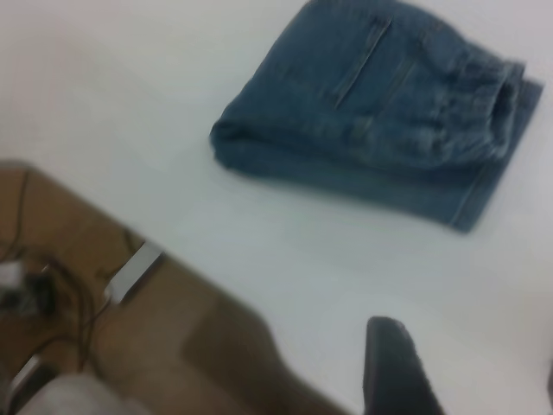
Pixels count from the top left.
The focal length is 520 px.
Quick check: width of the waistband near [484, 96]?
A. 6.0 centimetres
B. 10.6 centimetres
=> A. 6.0 centimetres
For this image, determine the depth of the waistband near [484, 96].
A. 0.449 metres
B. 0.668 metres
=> A. 0.449 metres
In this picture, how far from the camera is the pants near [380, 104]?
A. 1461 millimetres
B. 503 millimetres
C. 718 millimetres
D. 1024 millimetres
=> B. 503 millimetres
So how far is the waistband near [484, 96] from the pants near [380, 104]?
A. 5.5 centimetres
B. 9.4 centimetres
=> B. 9.4 centimetres
